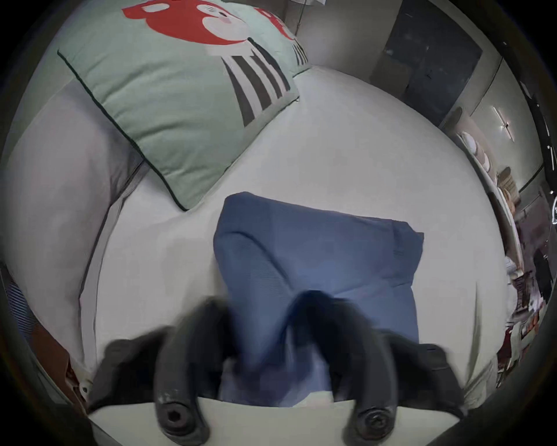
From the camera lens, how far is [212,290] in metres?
0.147

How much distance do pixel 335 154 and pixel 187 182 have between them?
0.789ft

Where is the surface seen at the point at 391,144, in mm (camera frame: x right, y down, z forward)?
(293, -202, 332)

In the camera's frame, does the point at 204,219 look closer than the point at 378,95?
Yes

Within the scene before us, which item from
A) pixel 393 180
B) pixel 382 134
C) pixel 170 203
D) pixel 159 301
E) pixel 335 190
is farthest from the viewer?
pixel 382 134

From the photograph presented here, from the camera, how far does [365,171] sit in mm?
261

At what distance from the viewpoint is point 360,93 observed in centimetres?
50.4

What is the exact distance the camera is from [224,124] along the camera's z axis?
17.7 cm

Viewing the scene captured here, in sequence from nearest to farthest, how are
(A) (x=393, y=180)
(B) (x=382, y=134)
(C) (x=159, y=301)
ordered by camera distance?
(C) (x=159, y=301)
(A) (x=393, y=180)
(B) (x=382, y=134)

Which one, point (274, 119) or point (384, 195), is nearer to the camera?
point (384, 195)

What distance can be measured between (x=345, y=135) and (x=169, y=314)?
0.418 meters

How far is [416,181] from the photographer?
0.284 metres

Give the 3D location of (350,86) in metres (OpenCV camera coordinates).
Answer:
(0.328, -0.624, 0.538)

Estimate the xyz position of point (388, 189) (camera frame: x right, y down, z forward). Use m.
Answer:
(0.197, -0.060, 0.251)

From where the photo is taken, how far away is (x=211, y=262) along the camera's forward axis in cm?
15.9

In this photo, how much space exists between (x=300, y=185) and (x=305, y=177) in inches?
0.68

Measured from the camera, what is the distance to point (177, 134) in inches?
5.40

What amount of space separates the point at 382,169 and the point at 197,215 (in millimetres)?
330

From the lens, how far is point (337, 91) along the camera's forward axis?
452 millimetres

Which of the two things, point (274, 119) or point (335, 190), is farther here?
point (274, 119)

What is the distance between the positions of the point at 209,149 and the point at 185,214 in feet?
0.271

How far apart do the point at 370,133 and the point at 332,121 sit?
0.347ft

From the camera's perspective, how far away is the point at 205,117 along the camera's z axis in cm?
15.4
